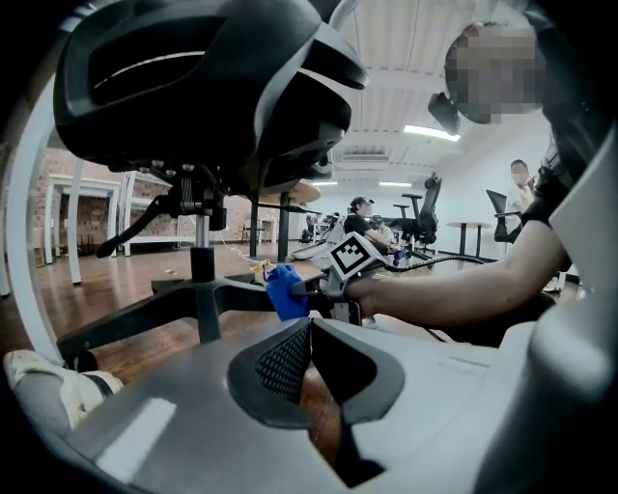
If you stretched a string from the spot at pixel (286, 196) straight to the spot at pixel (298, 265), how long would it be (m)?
0.68
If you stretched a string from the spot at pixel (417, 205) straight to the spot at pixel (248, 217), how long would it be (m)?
3.38
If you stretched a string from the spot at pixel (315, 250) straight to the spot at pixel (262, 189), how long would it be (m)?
1.23
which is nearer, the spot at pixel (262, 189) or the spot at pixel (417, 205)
spot at pixel (262, 189)
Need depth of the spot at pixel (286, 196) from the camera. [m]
1.38
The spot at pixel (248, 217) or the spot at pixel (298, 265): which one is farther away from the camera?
spot at pixel (248, 217)
